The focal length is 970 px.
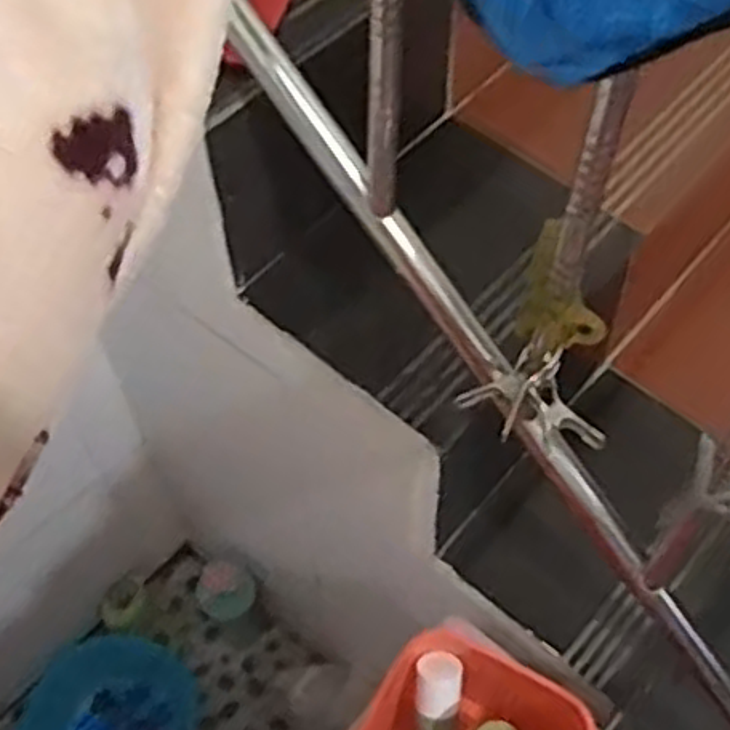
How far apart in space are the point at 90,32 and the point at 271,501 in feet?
4.138

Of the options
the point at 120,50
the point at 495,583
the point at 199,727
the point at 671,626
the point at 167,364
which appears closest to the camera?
the point at 120,50

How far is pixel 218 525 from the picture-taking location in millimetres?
1455

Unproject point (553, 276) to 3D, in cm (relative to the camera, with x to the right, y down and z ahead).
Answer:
(11.4, -5.4, 58.6)

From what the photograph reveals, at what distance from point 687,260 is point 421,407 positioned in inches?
18.25

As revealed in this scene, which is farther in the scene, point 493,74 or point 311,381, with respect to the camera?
point 311,381

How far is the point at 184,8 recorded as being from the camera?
0.666 feet

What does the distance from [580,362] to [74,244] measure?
2.898ft

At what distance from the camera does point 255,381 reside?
1.351 metres

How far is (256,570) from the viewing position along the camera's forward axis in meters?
1.451

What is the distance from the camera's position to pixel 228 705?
1.534 m

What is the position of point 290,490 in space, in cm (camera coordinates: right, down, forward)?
(-10.7, 18.2, 140.2)

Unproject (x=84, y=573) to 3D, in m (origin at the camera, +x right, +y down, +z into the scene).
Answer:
(-0.415, 0.310, 1.445)

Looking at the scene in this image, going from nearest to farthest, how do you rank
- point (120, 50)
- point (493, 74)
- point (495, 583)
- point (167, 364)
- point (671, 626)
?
point (120, 50)
point (671, 626)
point (493, 74)
point (495, 583)
point (167, 364)

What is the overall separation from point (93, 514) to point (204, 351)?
296 mm

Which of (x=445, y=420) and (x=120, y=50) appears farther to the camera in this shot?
(x=445, y=420)

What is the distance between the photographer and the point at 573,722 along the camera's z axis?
0.713 metres

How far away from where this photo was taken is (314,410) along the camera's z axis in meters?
1.355

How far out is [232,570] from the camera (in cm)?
145.2

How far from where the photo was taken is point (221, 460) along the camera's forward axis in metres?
1.405

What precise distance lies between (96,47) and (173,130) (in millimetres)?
34

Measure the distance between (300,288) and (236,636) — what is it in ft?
2.843
